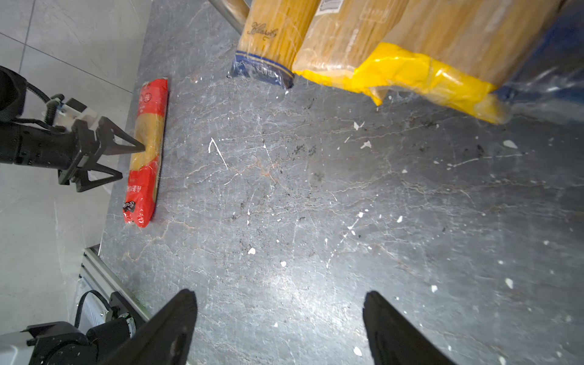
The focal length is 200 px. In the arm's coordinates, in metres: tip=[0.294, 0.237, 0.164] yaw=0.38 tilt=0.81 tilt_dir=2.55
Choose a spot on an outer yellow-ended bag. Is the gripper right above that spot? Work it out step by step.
Outer yellow-ended bag: at (455, 47)
Where the gripper would land: (348, 253)
Offset right in the picture ≈ 0.086 m
Offset up in the picture ≈ 0.120 m
Picture right, in the arm's axes = (cos(yaw), sin(yaw)) = (cos(0.38), sin(0.38)) = (0.929, 0.371)
Picture up, in the arm's axes = (-sin(yaw), cos(yaw)) = (-0.371, 0.929)
Move = offset right × picture right + offset up × picture up = 0.086 × (0.929, 0.371) + 0.120 × (-0.371, 0.929) = (0.035, 0.143) m
New position = tip + move = (0.294, 0.237) + (0.035, 0.143) = (0.329, 0.380) m
Length of the move = √(0.035² + 0.143²) = 0.147 m
Lined up (within 0.02 m)? 0.147 ≥ 0.02, so no
